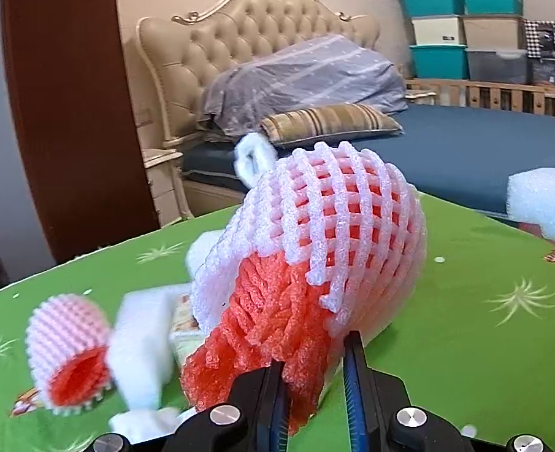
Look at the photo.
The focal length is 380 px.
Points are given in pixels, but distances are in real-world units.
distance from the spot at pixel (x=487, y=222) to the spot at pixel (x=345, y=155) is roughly 375 mm
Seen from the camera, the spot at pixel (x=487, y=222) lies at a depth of 423 mm.
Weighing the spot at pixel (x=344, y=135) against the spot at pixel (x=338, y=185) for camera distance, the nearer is the spot at pixel (x=338, y=185).
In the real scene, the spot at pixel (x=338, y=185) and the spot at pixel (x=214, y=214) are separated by 483 mm, point to point.
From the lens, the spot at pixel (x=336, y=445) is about 196 mm away.
